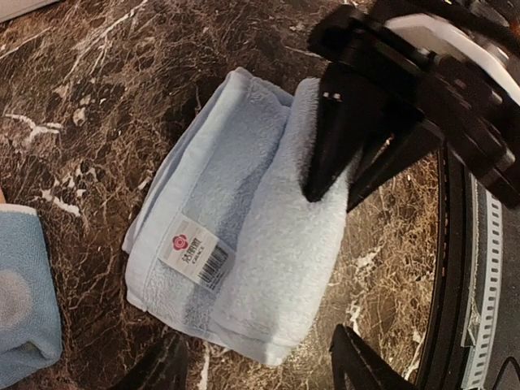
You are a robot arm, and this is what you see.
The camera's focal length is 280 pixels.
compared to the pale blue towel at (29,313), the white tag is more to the right in this shot.
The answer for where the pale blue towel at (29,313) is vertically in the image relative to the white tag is down.
